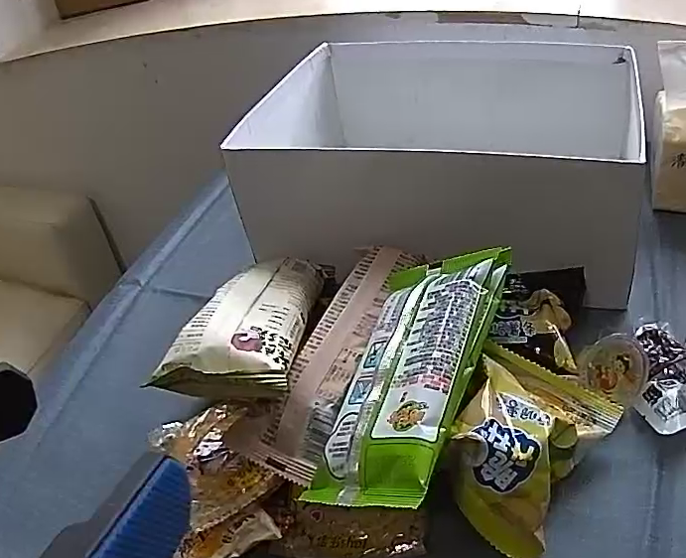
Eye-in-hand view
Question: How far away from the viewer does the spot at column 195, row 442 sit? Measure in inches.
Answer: 13.9 in

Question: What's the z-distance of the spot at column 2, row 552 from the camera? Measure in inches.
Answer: 13.3 in

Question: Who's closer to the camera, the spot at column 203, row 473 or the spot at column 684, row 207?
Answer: the spot at column 203, row 473

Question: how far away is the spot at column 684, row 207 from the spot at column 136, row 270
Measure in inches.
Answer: 19.2 in

